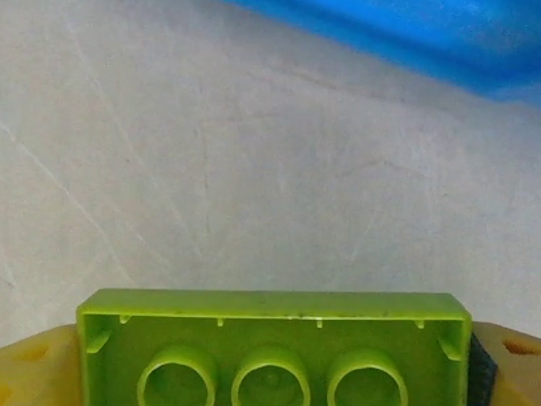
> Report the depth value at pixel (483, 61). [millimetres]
The depth of pixel (483, 61) is 84 mm.
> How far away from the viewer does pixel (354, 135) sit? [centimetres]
Pixel (354, 135) appears at a camera distance of 12.0 cm.
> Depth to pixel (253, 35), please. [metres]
The distance between the lens and pixel (253, 35) is 0.119 m.
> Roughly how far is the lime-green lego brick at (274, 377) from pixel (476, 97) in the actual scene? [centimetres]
The 3D distance between the lime-green lego brick at (274, 377) and pixel (476, 97) comes to 7.6 cm.
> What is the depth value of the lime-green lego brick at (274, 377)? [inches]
The lime-green lego brick at (274, 377) sits 3.6 in from the camera.
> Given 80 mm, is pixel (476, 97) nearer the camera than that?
Nope
